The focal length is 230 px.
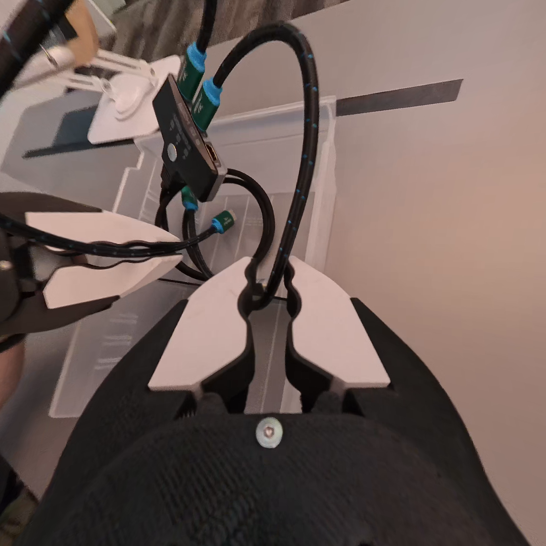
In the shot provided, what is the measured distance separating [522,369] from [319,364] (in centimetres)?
19.8

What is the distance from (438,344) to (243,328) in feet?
0.610

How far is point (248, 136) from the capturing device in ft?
0.664

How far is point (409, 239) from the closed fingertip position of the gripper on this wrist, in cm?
14.8

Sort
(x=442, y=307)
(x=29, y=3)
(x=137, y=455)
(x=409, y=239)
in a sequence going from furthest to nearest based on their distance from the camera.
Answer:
(x=409, y=239) > (x=442, y=307) > (x=29, y=3) > (x=137, y=455)

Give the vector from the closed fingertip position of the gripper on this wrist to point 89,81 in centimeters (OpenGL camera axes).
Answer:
(-36.2, 37.2, -30.9)

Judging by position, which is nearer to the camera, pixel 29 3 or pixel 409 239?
pixel 29 3

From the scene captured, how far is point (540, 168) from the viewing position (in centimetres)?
18.8

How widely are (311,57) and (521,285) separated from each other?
0.217m

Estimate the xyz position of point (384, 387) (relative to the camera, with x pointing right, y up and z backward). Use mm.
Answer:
(30, -31, -63)

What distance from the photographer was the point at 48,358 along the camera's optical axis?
390mm

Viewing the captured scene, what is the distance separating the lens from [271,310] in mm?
251

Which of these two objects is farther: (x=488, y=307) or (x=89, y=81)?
(x=89, y=81)

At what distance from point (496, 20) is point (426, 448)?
1.271 ft

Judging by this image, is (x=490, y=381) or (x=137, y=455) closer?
(x=137, y=455)

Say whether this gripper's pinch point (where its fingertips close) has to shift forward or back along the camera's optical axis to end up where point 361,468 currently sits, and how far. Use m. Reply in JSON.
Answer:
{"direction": "back", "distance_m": 0.100}

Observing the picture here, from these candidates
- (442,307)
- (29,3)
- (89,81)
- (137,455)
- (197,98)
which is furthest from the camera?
(89,81)

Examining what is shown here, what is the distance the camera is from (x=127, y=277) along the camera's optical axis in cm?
17.3

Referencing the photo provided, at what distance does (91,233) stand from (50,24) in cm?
11.6

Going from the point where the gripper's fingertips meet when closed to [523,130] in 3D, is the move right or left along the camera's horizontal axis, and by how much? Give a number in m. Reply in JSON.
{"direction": "right", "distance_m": 0.218}

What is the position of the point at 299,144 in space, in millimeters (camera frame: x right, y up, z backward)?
(23, 113, -202)

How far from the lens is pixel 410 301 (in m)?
0.203

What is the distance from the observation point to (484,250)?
7.51 inches

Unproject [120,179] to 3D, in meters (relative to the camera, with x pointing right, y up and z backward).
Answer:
(-0.282, 0.173, -0.423)

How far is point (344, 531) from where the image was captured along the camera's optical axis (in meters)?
0.038

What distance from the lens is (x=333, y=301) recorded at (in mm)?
93

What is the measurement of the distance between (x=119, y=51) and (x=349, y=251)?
335.1 cm
